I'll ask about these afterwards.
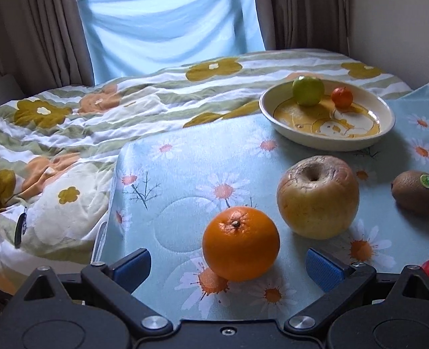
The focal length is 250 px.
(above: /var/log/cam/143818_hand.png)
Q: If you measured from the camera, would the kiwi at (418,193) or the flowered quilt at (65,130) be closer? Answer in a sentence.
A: Comparing the kiwi at (418,193) with the flowered quilt at (65,130), the nearer to the camera is the kiwi.
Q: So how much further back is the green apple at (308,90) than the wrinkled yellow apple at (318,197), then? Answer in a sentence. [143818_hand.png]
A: The extra depth of the green apple at (308,90) over the wrinkled yellow apple at (318,197) is 176 mm.
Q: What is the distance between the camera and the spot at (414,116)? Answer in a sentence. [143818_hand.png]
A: Relative to the camera, the spot at (414,116) sits at a depth of 330 mm.
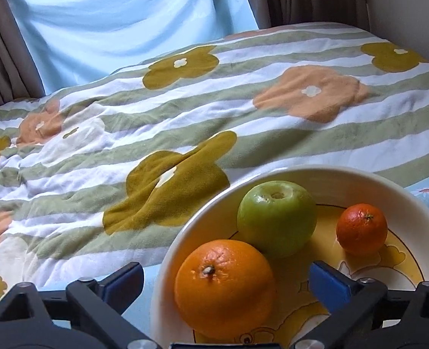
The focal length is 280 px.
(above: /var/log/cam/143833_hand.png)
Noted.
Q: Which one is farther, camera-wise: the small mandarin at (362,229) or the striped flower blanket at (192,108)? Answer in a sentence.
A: Of the two, the small mandarin at (362,229) and the striped flower blanket at (192,108), the farther is the striped flower blanket.
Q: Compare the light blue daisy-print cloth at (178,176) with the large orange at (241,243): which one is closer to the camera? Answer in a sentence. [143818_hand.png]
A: From the camera's viewpoint, the closer of the light blue daisy-print cloth at (178,176) and the large orange at (241,243) is the large orange.
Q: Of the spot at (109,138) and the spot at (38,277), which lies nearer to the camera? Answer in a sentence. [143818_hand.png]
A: Between the spot at (38,277) and the spot at (109,138), the nearer to the camera turns out to be the spot at (38,277).
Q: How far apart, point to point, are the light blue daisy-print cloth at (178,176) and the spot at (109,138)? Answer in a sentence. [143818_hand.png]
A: A straight line from the light blue daisy-print cloth at (178,176) to the spot at (109,138) would be 647 mm long.
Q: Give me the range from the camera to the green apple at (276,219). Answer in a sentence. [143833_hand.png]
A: The green apple at (276,219) has a depth from the camera of 166 mm.
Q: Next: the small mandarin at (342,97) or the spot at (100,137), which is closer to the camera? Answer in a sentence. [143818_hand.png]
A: Checking the small mandarin at (342,97) against the spot at (100,137), the one with less depth is the small mandarin at (342,97).
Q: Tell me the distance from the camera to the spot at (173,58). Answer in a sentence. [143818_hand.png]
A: From the look of it, the spot at (173,58) is 1486 mm from the camera.
